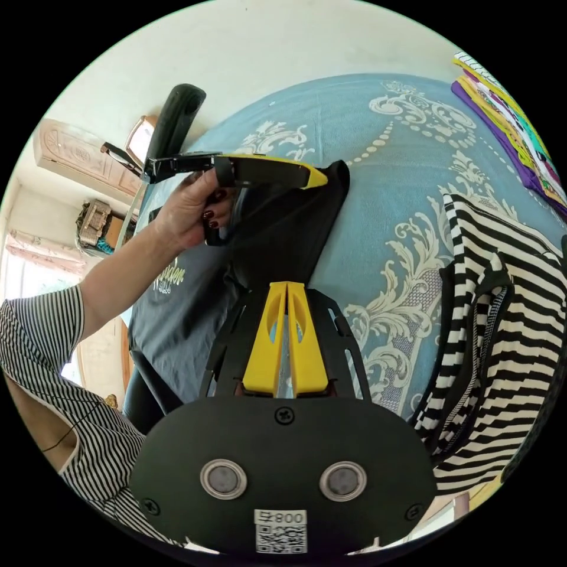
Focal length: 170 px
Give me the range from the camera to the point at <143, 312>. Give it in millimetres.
441 mm
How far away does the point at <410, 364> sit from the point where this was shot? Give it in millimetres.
128 mm
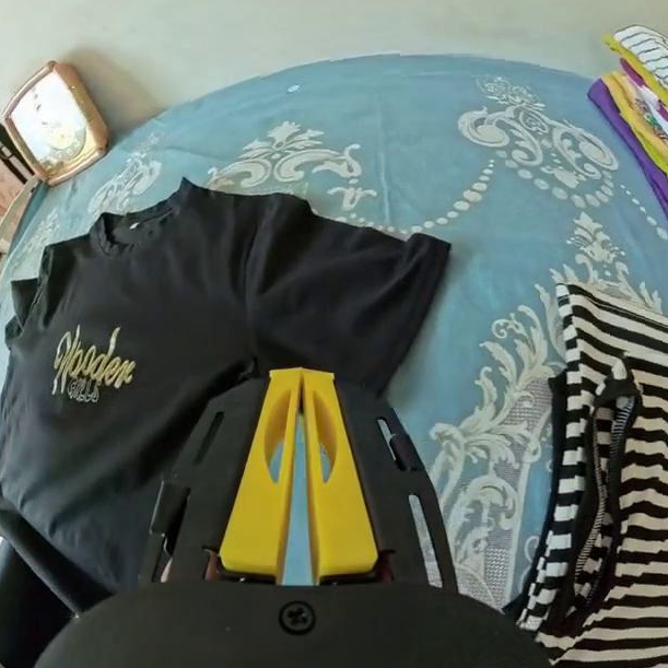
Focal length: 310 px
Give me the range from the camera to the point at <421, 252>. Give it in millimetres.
286 mm
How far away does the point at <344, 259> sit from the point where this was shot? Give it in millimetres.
311 mm
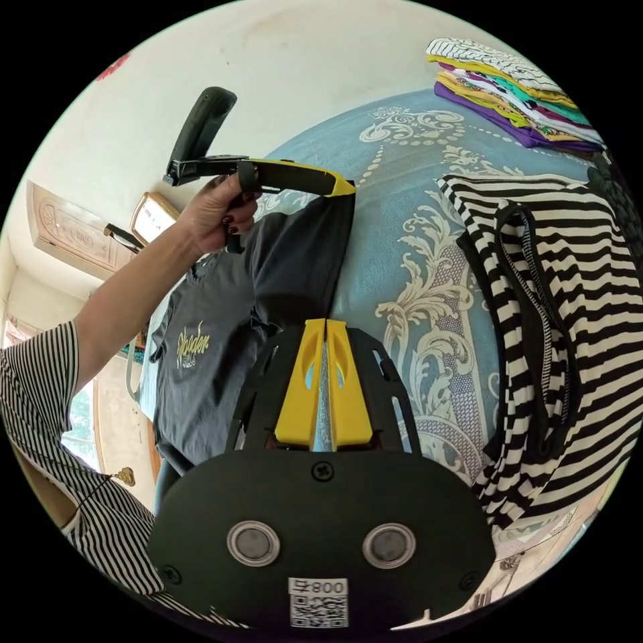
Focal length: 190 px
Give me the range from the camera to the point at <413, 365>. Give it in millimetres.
153 mm
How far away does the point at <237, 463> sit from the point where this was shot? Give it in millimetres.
44 mm
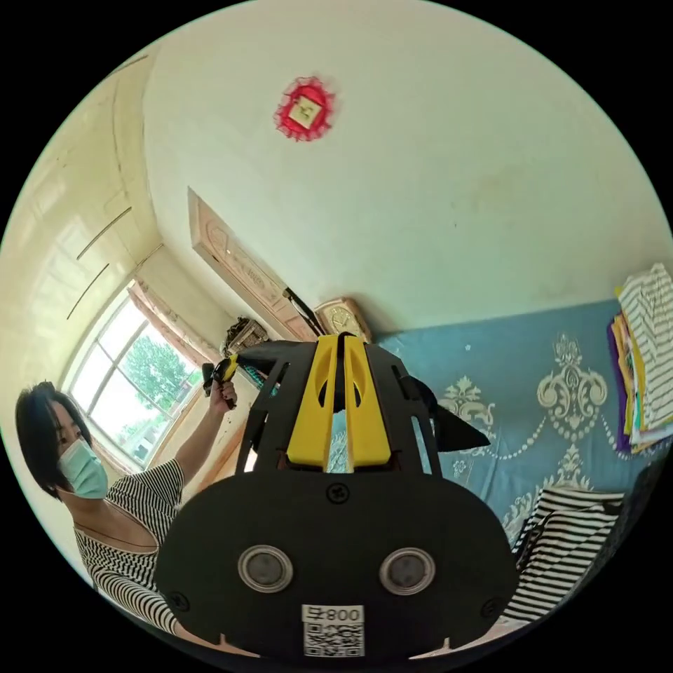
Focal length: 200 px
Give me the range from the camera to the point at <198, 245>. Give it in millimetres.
1911 mm
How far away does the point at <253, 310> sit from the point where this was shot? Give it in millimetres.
2339 mm
